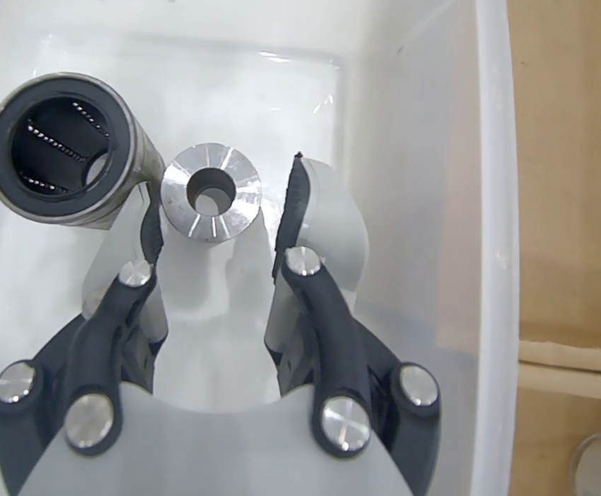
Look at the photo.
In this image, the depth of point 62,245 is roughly 6 inches.
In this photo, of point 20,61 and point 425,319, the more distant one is point 20,61.
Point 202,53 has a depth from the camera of 7 inches.
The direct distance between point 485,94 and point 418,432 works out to 3 inches.
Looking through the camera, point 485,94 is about 4 inches away.
